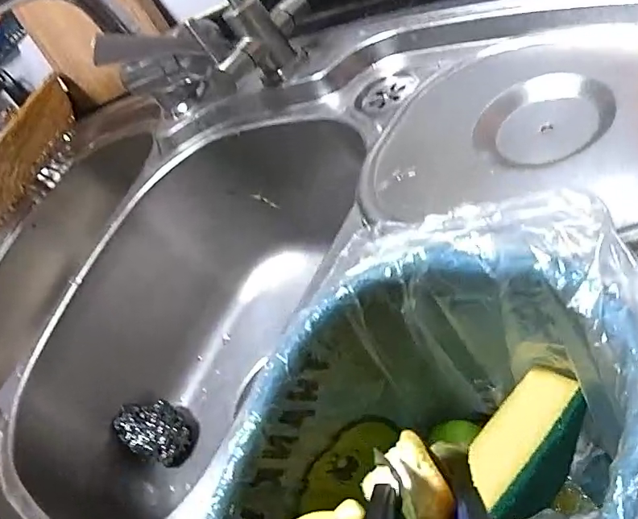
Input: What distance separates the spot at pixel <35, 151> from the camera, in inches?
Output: I'd estimate 29.9 in.
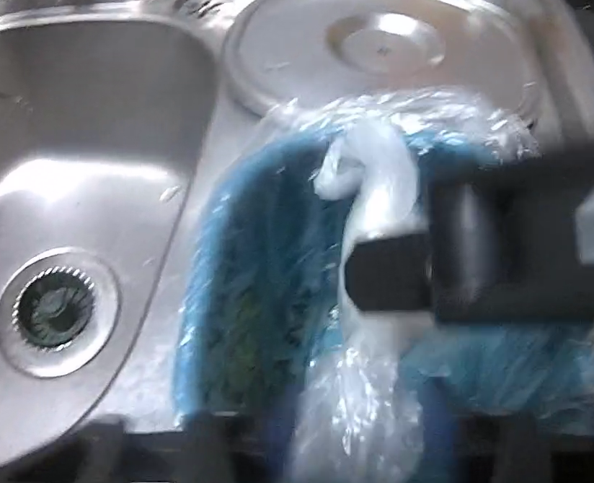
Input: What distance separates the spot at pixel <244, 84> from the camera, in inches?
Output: I'd estimate 11.7 in.
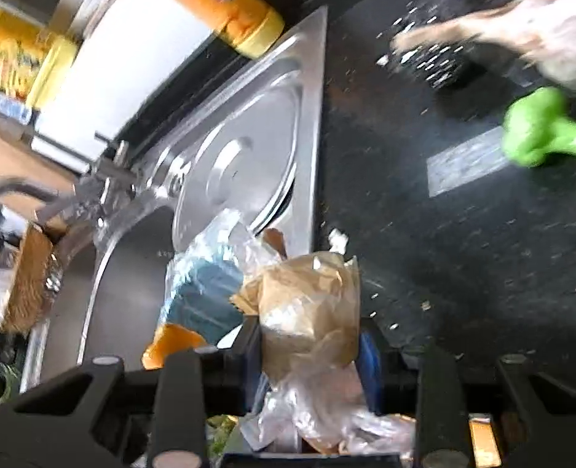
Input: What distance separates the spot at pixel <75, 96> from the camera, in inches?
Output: I'd estimate 25.0 in.
